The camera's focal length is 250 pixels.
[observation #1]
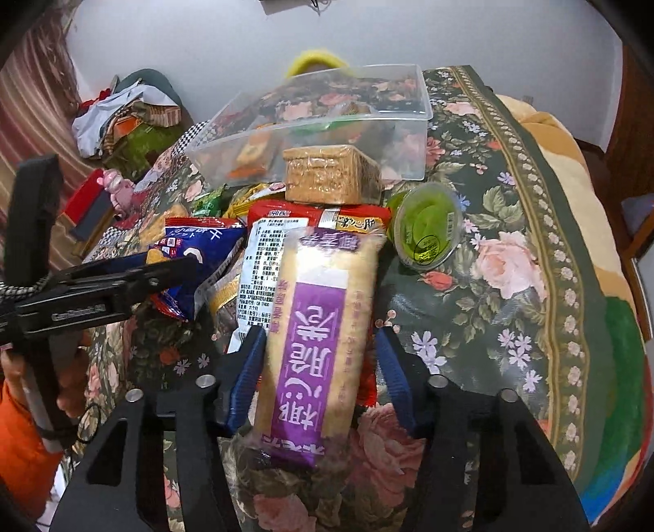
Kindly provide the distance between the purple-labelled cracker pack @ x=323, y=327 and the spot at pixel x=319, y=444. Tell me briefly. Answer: 0.05 m
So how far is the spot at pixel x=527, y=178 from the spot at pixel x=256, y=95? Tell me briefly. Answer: Around 0.36 m.
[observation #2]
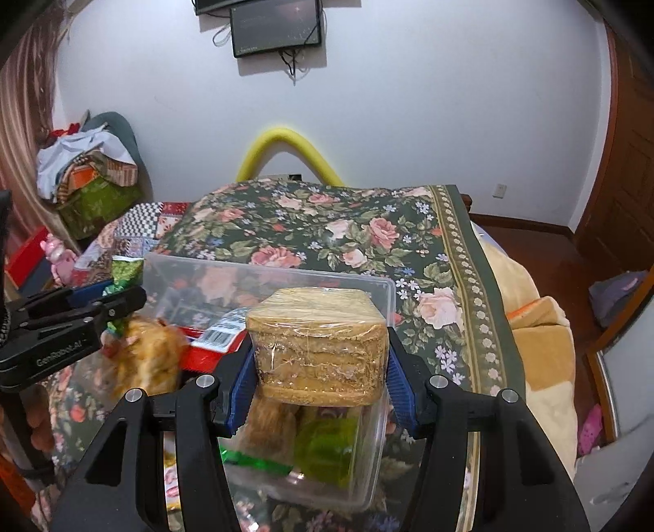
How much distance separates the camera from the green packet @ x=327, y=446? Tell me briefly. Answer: Looks like 0.12 m.
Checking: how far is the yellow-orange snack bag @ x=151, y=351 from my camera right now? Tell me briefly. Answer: Depth: 0.13 m.
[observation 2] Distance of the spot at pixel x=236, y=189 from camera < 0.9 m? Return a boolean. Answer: True
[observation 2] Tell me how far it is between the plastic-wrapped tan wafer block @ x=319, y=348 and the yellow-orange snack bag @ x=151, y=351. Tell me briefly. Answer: Best guess: 0.11 m.
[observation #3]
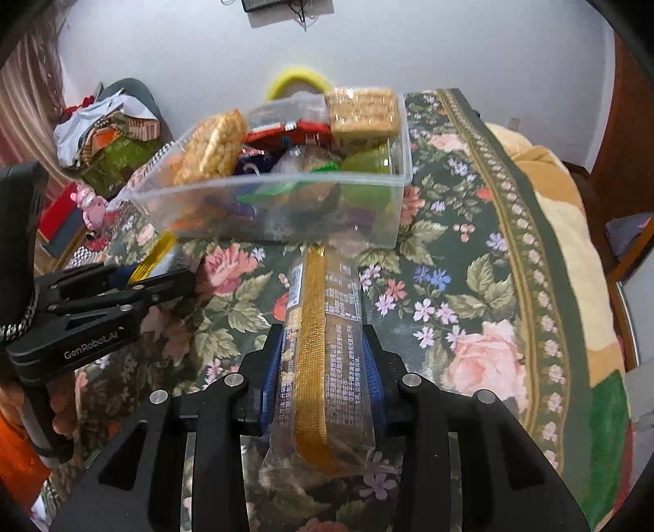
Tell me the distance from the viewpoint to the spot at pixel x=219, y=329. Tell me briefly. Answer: Depth: 0.17 m.
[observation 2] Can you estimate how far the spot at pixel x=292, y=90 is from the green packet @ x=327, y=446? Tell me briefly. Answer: Around 1.25 m, point to point.
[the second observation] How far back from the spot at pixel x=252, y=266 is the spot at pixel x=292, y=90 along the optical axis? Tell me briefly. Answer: The spot at pixel x=292, y=90 is 0.74 m farther back.
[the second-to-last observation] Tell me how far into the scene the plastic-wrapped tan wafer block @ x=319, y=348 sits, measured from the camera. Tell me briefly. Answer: Roughly 0.09 m.
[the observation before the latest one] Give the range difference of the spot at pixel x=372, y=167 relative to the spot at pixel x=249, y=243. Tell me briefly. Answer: My estimate is 0.85 m.
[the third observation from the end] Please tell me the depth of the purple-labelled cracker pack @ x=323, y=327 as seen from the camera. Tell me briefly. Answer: Estimated at 0.10 m.
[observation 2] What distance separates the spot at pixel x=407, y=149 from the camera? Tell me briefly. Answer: Somewhere near 1.10 m.
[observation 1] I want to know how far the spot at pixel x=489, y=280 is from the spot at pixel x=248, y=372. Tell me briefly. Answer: 0.15 m or so.
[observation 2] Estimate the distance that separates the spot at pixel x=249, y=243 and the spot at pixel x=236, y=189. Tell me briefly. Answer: roughly 0.27 m
